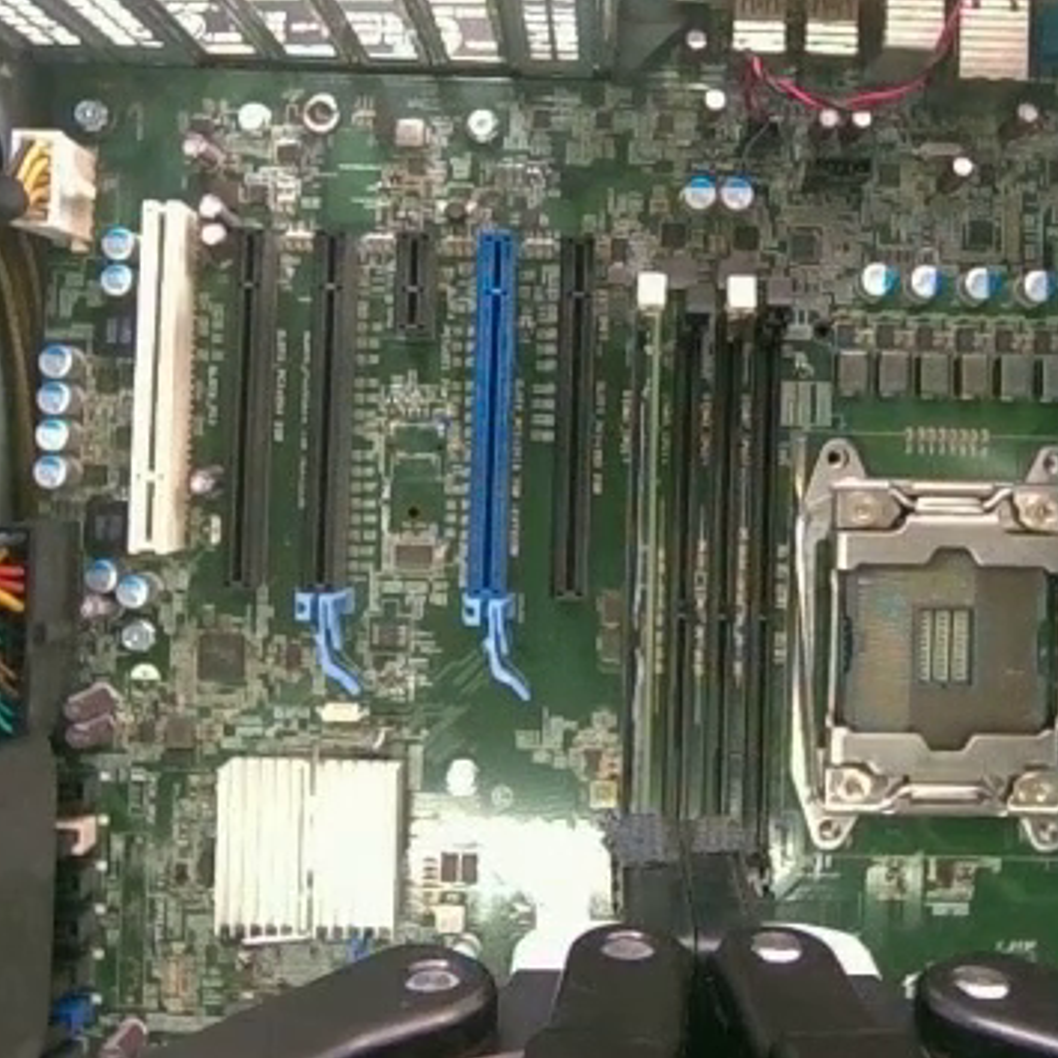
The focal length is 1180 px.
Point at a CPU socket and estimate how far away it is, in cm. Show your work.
Position in the image: (949, 686)
Edges: (949, 481), (949, 815)
Apparent span = 815 - 481 = 334 px
Real span ≈ 8.5 cm
Distance from the camera = focal length · real span / apparent span = 1180 · 8.5 / 334 = 30.0 cm
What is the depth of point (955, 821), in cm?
30.3
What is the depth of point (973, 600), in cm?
30.2
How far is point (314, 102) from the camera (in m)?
0.305
